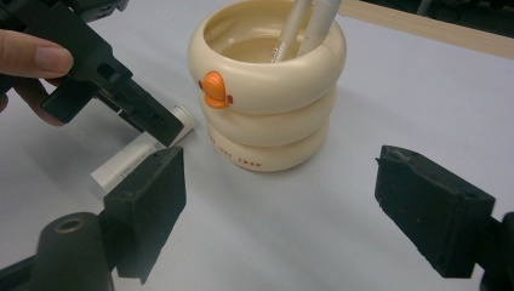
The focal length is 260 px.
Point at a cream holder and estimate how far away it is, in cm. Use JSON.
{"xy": [270, 91], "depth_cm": 14.1}
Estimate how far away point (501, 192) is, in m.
0.191
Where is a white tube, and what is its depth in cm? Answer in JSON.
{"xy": [130, 159], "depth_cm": 20.2}
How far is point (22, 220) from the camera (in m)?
0.199
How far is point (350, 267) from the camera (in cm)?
16.6
